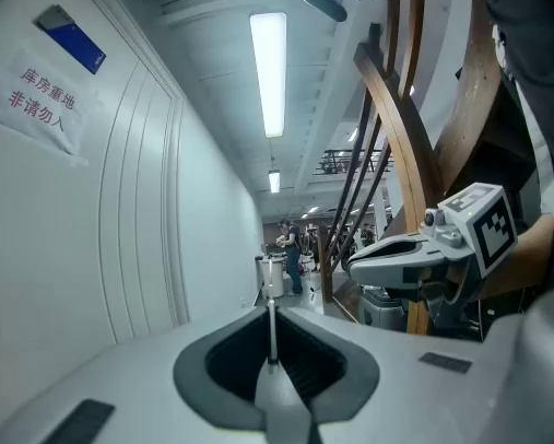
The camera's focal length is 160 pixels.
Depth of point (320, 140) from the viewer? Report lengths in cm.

204.8 cm.

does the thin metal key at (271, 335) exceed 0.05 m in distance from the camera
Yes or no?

Yes.

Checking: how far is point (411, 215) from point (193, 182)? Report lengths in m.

They're about 1.351 m apart.

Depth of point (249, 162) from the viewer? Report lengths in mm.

2920 mm or so.

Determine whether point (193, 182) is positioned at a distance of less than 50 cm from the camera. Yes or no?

No.

